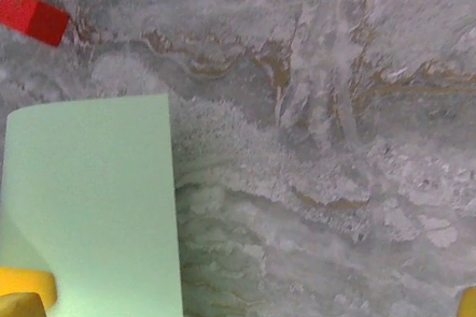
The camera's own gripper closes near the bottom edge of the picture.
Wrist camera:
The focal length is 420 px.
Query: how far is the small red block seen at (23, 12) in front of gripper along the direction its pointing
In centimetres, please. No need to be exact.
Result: around 28 centimetres
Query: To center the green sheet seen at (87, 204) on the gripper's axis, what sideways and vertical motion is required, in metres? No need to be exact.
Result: 0.08 metres to the left / 0.04 metres down
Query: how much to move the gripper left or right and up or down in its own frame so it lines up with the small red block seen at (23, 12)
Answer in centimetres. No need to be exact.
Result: 18 centimetres to the left / 3 centimetres up
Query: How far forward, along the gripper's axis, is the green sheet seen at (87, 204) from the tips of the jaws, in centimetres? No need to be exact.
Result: around 10 centimetres
